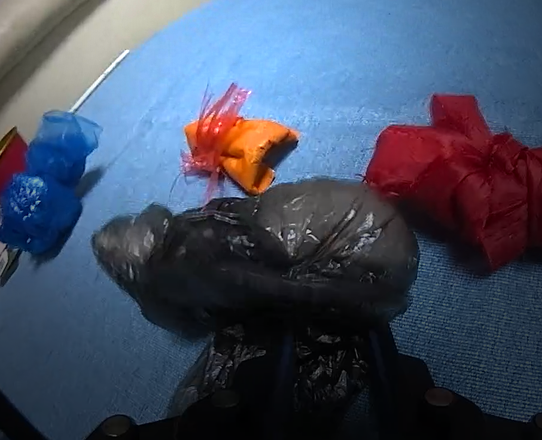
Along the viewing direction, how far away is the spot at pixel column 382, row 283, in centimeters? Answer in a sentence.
The camera is 10.7 cm from the spot at pixel column 382, row 283.
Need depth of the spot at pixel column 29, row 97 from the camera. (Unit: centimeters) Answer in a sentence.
I'd estimate 48.4 cm.
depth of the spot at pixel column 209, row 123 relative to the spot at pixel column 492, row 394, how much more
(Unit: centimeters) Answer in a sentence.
The spot at pixel column 209, row 123 is farther by 9.7 cm.
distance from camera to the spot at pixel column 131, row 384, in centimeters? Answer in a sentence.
Its depth is about 15.9 cm.
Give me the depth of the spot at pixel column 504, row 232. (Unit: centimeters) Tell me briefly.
Roughly 9.8 cm.
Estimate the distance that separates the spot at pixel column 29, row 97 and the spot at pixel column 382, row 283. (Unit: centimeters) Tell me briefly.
About 61.6 cm apart.
